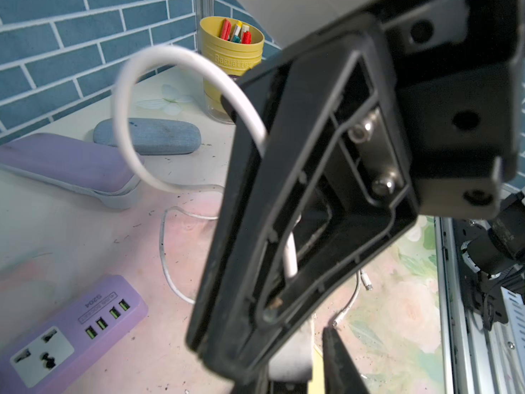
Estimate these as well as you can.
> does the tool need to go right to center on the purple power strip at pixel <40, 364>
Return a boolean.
False
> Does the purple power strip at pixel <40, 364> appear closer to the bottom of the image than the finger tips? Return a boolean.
True
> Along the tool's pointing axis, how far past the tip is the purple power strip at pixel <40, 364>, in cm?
5.9
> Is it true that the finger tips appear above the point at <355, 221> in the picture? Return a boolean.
False
